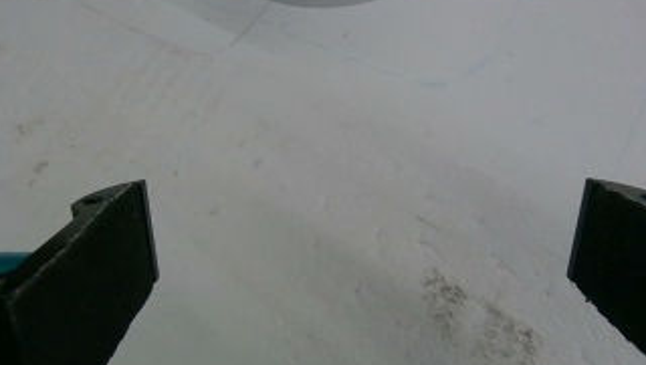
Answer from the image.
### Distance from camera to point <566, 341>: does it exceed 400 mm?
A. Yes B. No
B.

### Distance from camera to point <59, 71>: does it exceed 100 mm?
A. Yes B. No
A.

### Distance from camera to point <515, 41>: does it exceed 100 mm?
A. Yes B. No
A.

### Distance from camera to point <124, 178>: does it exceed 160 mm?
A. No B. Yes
B.

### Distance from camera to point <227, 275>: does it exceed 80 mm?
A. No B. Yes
B.

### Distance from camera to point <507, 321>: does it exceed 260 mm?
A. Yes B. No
B.

